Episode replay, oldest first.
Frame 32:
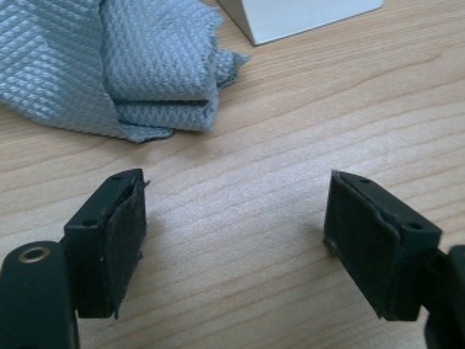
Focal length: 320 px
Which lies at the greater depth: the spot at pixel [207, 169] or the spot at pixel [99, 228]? the spot at pixel [207, 169]
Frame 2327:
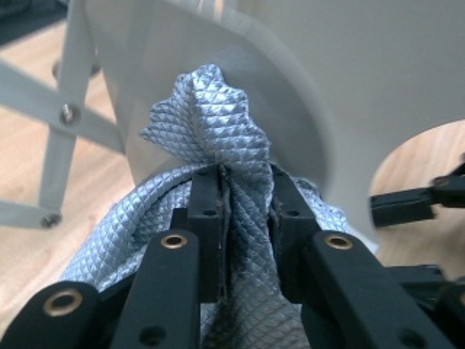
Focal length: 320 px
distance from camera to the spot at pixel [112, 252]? 84 millimeters
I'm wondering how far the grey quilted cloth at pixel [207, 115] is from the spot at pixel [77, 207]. 162 millimeters
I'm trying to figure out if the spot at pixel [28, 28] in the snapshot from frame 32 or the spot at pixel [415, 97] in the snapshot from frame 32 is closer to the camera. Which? the spot at pixel [28, 28] in the snapshot from frame 32
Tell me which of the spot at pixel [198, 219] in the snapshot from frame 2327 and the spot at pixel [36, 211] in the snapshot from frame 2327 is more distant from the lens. the spot at pixel [36, 211] in the snapshot from frame 2327
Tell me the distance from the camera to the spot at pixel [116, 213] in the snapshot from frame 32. 69 millimeters
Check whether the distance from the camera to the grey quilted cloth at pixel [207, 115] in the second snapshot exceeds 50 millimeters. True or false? true
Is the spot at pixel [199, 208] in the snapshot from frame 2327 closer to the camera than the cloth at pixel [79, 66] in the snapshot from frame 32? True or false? true
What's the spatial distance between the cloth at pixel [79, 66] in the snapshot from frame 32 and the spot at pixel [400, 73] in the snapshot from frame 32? 138 millimeters
